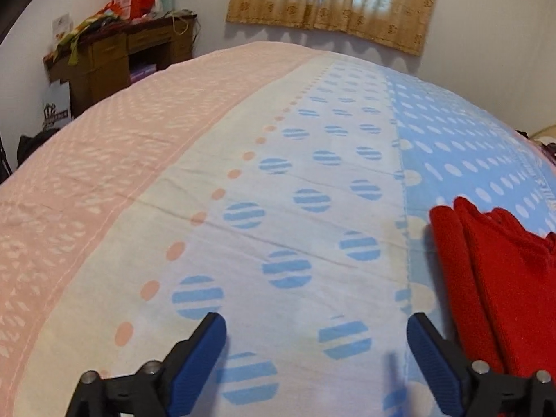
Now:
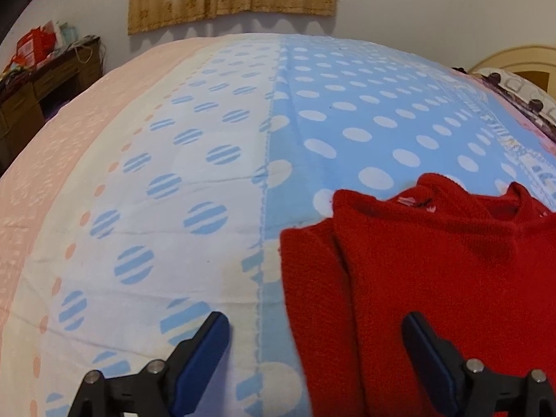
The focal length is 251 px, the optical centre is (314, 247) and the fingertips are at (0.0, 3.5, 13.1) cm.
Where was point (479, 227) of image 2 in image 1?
[528, 244]
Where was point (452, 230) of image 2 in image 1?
[514, 242]
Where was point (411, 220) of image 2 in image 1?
[491, 229]
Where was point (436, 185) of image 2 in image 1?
[504, 215]
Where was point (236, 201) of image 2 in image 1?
[386, 186]
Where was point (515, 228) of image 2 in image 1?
[549, 255]
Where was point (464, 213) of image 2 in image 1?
[519, 237]
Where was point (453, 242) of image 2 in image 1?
[513, 250]
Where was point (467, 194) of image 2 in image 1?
[522, 228]
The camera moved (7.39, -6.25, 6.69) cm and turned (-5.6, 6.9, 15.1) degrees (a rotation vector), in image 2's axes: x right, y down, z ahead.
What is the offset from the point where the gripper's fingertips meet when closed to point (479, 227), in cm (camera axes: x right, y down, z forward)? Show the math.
Same point in image 1: (528, 244)
Lens distortion: too large to triangulate
Estimated depth ≈ 15.1 cm
Right of the camera ≈ 11.7 cm
Down from the camera ≈ -1.4 cm
Offset = (right, down, depth) - fingertips = (11.7, -1.4, 15.1) - (0.0, 3.5, 13.1) = (11.7, -4.9, 2.0) cm
Would closing now pinch that exact spot? no
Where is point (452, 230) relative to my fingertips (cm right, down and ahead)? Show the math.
Same point in image 1: (514, 242)
Lens distortion: too large to triangulate
Estimated depth ≈ 15.2 cm
Right of the camera ≈ 9.3 cm
Down from the camera ≈ -1.2 cm
Offset = (right, down, depth) - fingertips = (9.3, -1.2, 15.2) - (0.0, 3.5, 13.1) = (9.3, -4.7, 2.1) cm
Would closing now pinch that exact spot? no
